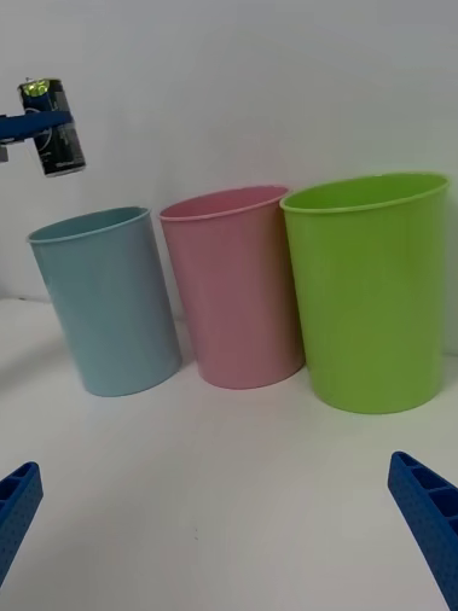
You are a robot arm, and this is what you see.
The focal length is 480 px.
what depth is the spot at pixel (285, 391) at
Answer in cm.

56.8 centimeters

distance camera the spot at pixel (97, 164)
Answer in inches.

29.7 inches

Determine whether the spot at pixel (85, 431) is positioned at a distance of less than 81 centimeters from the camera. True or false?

true

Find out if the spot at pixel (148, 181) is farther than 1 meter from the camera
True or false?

false

